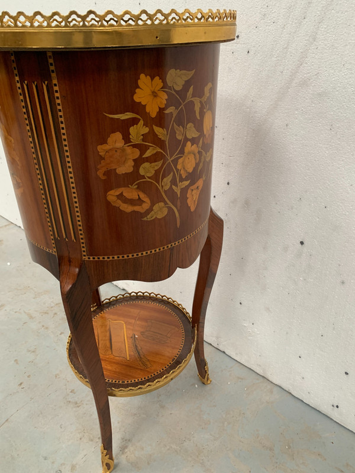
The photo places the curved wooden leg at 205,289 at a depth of 39 inches.
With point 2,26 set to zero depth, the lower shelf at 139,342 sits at 17 inches.
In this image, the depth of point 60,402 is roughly 43 inches.
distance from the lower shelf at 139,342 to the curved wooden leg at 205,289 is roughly 7 inches
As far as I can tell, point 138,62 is 25 inches from the camera.
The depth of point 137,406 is 43 inches.
